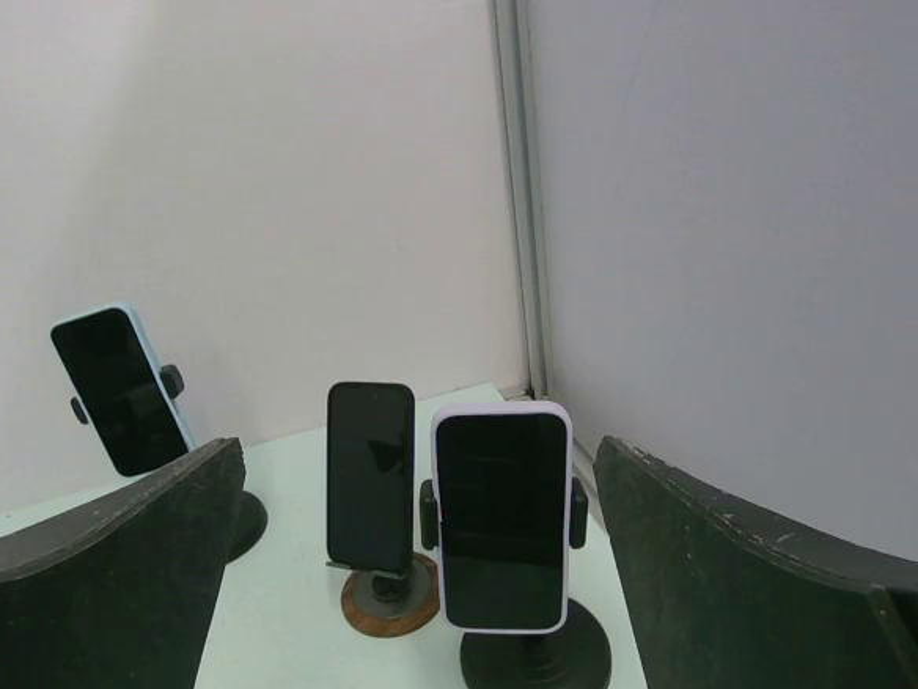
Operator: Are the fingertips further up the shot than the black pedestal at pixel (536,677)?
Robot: yes
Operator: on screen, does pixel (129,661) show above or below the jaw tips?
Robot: below
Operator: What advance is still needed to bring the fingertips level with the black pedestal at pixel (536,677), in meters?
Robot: 0.029 meters
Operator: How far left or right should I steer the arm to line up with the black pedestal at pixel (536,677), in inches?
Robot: 3.2 inches right
